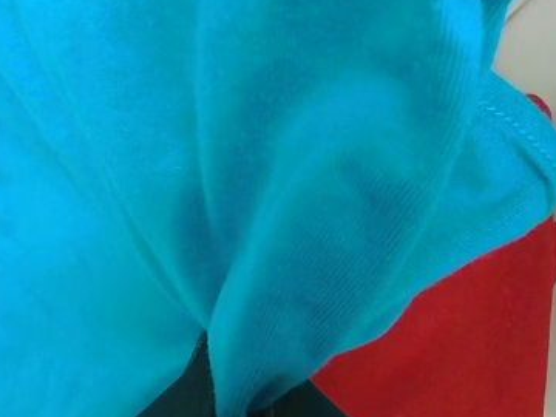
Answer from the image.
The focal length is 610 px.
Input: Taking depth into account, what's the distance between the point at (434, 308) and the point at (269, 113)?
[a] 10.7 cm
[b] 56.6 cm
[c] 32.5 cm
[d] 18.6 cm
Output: [d]
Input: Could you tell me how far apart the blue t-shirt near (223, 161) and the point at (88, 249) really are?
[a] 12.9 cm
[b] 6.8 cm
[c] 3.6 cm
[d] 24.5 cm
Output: [b]
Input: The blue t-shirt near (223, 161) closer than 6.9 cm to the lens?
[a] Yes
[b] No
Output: [b]
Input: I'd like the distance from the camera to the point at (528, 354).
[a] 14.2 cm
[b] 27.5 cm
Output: [b]
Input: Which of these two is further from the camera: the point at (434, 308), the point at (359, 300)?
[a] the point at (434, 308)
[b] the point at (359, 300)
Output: [a]
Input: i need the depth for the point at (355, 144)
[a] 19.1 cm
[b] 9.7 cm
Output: [b]
